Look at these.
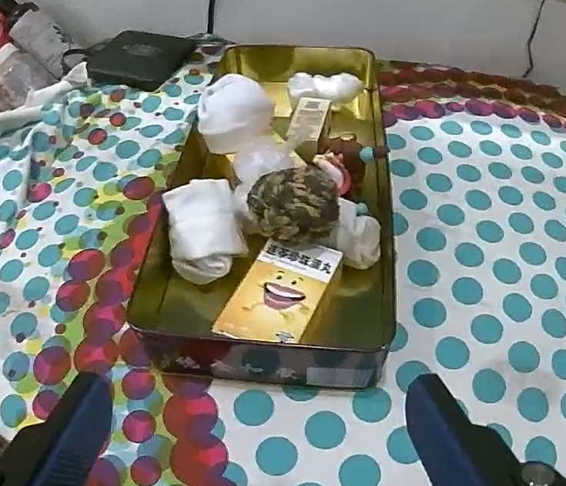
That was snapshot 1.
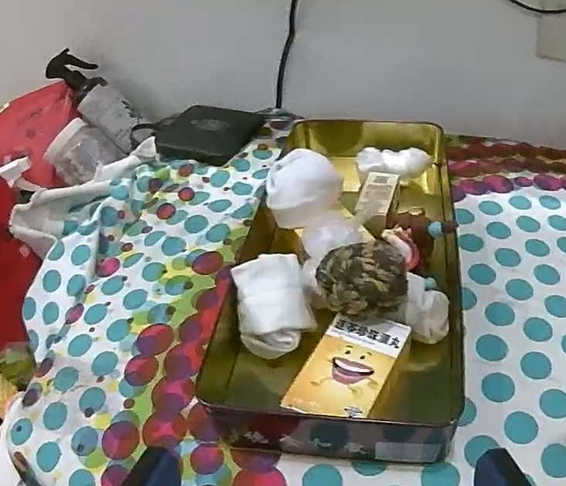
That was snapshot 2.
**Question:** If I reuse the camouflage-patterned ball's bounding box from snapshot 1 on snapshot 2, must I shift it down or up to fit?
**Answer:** down

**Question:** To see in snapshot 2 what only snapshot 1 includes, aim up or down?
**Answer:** down

